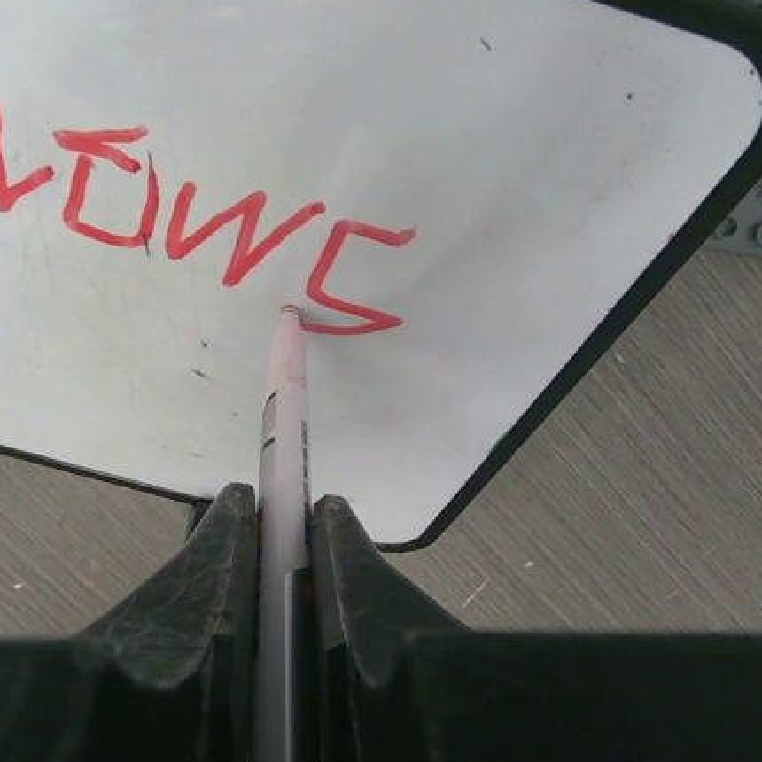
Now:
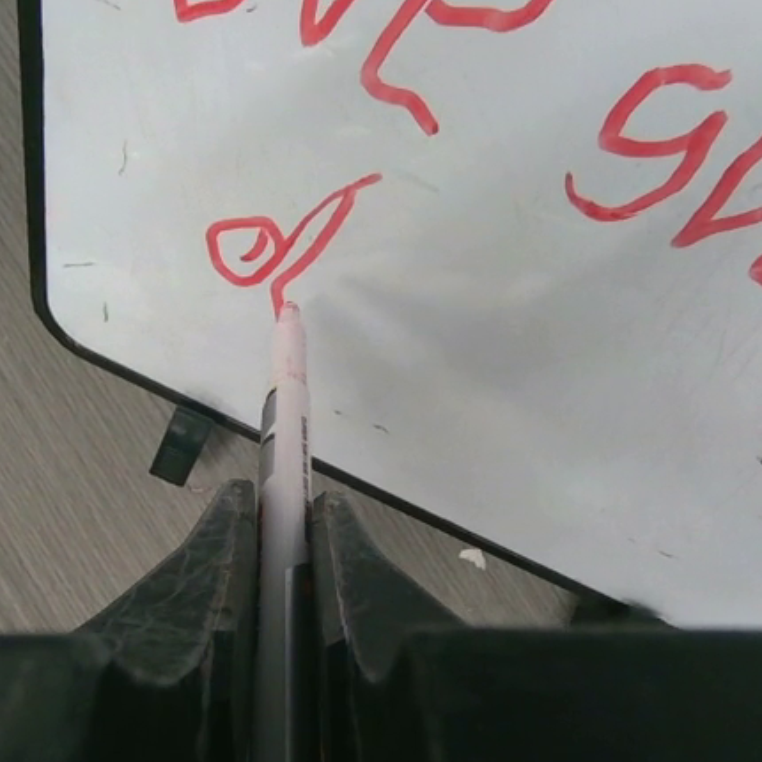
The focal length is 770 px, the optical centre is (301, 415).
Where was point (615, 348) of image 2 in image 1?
[30, 298]
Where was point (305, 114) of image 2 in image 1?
out of view
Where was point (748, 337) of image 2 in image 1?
[108, 276]
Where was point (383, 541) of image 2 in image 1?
[20, 473]
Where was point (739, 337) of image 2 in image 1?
[102, 277]
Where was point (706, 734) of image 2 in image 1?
on the gripper
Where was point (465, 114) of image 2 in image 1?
out of view
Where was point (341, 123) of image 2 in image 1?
out of view
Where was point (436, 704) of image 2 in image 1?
on the gripper
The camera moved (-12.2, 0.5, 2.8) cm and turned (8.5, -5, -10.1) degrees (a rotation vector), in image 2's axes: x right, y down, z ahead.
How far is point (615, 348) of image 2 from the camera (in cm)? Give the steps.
Match in image 1: (30, 298)
Lens distortion: small
Without the rotation = (30, 298) rotated by (-8.5, 5, 10.1) degrees = (120, 376)
Shift in x = 120 − 615 = -495 px
Pixels from centre = 120 − 301 = -181 px
Depth = (focal length × move right − pixels from centre × move ahead) ÷ shift = (770 × (-12.2) − (-181) × 2.8) ÷ (-495) = (-9394 − (-506.8)) ÷ (-495) = -8887.2 ÷ (-495) = 18.0 cm
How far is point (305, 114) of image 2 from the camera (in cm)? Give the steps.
Match in image 1: out of view, so can't triangulate
Estimated depth ≈ 16.7 cm
